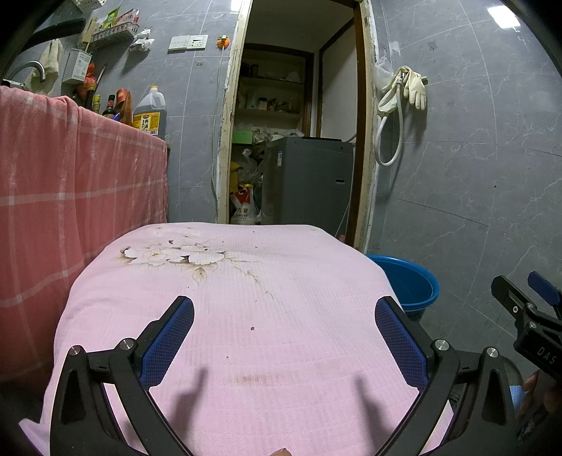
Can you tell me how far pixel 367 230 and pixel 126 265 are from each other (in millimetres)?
1079

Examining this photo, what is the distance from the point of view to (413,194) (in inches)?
34.03

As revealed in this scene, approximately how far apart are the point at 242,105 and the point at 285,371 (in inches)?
88.59

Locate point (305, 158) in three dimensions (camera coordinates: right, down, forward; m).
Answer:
(0.142, -0.478, 1.254)

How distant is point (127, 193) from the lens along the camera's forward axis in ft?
1.326

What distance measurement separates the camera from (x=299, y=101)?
1.953m

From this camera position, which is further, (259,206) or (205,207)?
(259,206)

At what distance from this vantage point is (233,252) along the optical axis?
31.4 centimetres

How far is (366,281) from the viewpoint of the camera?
26.3 centimetres

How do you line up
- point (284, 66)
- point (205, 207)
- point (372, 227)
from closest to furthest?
point (205, 207)
point (372, 227)
point (284, 66)

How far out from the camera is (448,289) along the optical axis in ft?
2.167

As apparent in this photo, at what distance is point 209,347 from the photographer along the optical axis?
142 mm

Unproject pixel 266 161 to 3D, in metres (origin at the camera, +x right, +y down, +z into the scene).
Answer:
(-0.125, -0.585, 1.594)

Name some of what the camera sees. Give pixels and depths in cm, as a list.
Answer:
- grey appliance [309, 182]: 130.9 cm
- open doorway [295, 140]: 120.0 cm
- pink flowered cloth [246, 316]: 18.0 cm

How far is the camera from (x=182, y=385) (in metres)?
0.106

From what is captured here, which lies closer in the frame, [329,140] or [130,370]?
[130,370]

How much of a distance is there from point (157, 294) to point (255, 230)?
0.289 meters

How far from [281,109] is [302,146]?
1.068 metres
